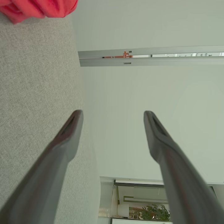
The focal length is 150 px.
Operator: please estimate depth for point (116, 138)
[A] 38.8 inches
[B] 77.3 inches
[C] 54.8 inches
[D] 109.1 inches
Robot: [A] 38.8 inches
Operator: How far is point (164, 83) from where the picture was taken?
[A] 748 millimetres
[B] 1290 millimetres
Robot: [A] 748 millimetres
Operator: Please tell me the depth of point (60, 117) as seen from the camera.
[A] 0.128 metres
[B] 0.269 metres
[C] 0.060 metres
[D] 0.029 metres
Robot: [B] 0.269 metres
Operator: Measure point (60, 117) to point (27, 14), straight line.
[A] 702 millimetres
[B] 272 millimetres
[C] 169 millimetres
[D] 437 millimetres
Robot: [C] 169 millimetres
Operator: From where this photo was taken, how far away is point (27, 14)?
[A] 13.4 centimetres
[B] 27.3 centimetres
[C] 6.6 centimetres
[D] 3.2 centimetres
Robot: [A] 13.4 centimetres
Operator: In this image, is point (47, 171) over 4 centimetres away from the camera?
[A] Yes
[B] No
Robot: [A] Yes
